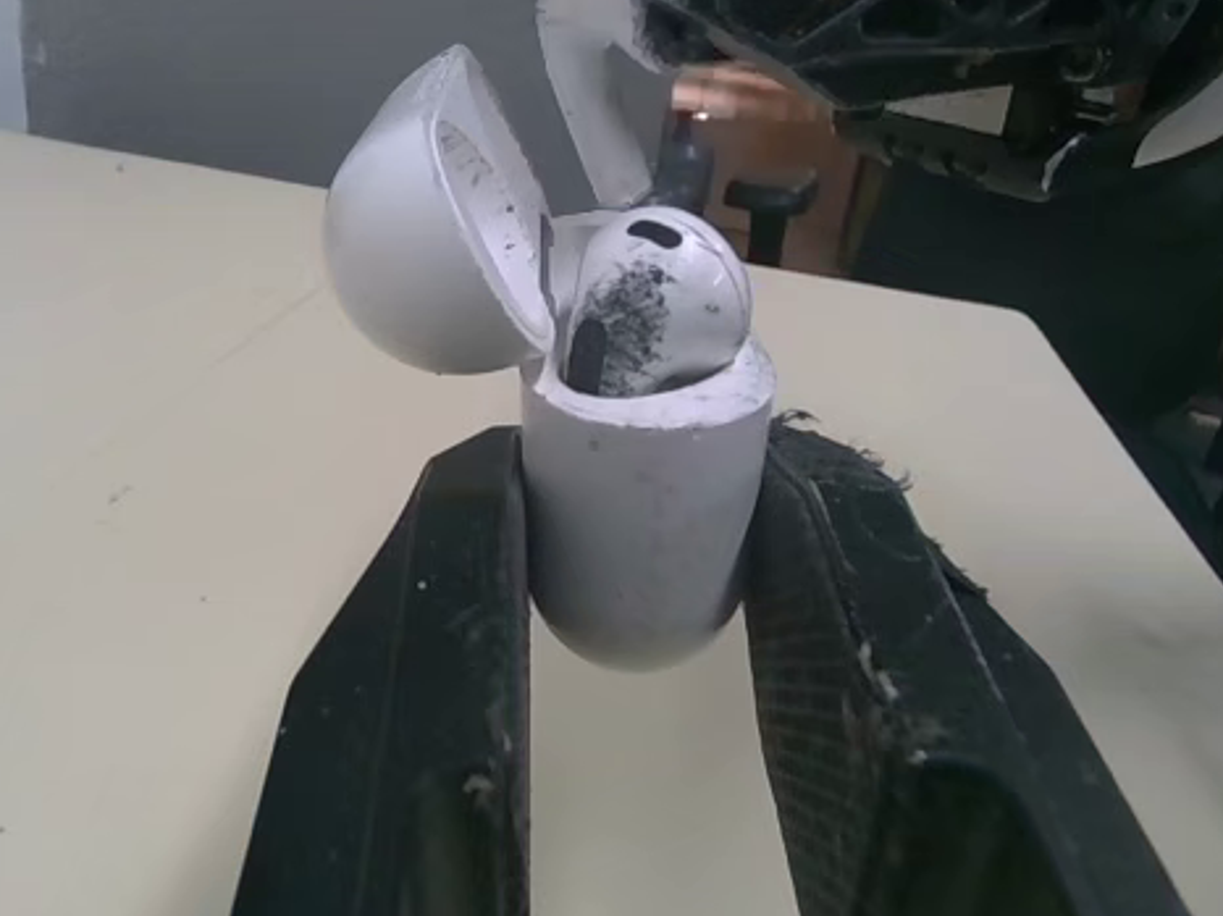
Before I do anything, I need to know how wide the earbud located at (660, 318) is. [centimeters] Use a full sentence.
The real width of the earbud located at (660, 318) is roughly 1.3 cm.

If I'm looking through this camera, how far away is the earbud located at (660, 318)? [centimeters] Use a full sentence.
The estimated depth of the earbud located at (660, 318) from the camera is 7.7 cm.

